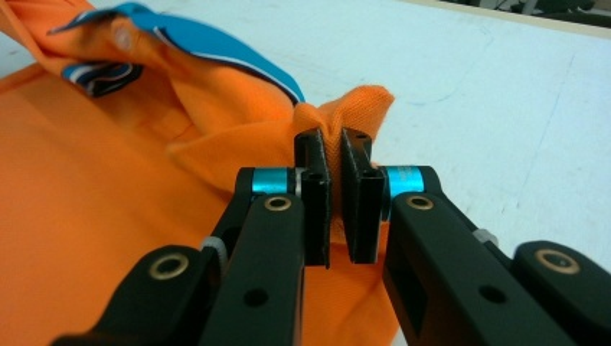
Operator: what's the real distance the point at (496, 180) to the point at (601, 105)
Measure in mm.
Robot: 128 millimeters
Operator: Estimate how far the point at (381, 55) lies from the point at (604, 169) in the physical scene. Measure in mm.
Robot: 201 millimeters
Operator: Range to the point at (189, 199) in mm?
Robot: 201 millimeters
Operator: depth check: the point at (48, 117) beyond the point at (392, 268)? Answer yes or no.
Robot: Yes
